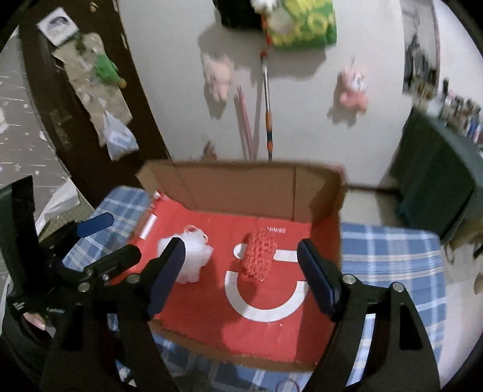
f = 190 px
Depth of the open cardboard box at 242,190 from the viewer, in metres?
0.327 metres

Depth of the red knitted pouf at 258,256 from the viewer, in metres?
0.273 metres

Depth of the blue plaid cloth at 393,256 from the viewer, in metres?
0.245 metres

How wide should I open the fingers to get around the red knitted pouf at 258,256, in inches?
1.8 inches

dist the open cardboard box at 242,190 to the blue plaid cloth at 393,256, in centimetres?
31.9 centimetres

